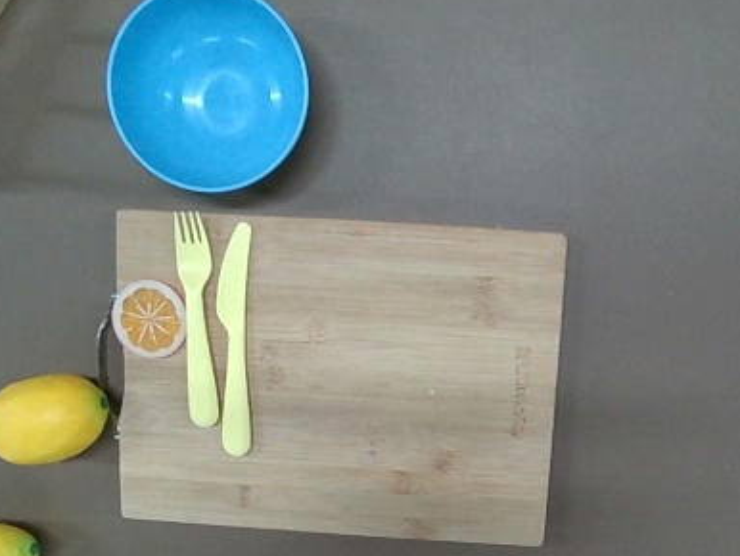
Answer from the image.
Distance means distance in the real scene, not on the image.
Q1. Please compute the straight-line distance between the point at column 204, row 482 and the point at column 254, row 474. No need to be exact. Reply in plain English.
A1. The distance is about 4 centimeters.

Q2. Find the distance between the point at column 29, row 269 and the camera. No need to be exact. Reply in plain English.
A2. 60 centimeters from the camera.

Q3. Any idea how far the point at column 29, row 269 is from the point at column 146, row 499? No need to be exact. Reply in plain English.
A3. They're about 20 centimeters apart.

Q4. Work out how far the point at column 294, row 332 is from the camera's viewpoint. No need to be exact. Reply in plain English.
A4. I'd estimate 56 centimeters.

